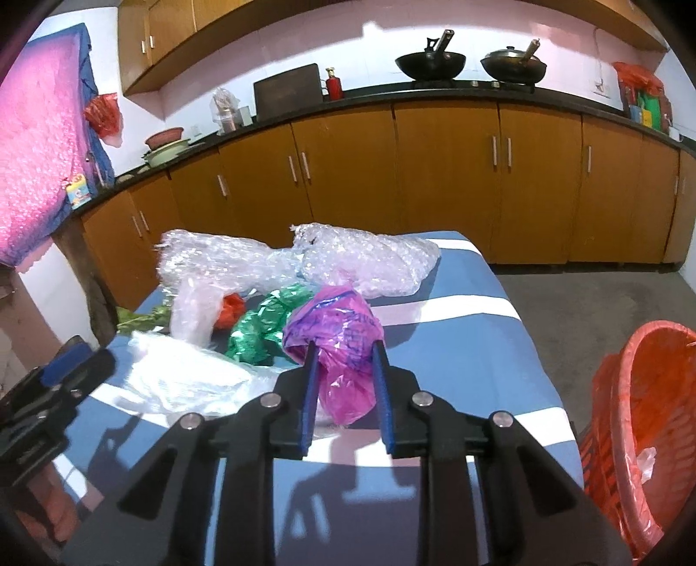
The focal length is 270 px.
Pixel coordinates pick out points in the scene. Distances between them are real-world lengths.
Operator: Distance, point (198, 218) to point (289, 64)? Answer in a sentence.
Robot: A string stretched from point (198, 218) to point (289, 64) would measure 1037 mm.
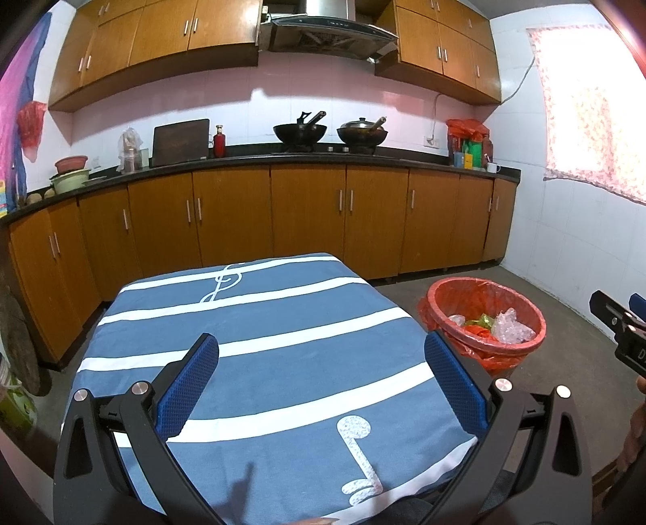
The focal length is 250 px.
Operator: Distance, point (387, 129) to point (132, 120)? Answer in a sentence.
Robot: A string stretched from point (387, 129) to point (132, 120) would measure 1961 mm.
